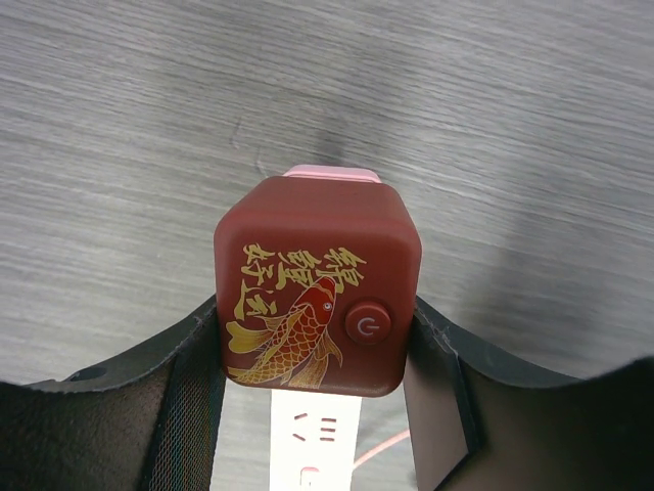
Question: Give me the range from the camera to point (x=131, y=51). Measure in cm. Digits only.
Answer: 19.0

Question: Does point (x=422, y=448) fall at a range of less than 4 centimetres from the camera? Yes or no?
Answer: no

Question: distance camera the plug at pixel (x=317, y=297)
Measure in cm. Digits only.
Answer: 10.7

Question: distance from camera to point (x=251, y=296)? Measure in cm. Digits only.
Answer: 10.7

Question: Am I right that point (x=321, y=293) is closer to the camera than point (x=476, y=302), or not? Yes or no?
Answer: yes

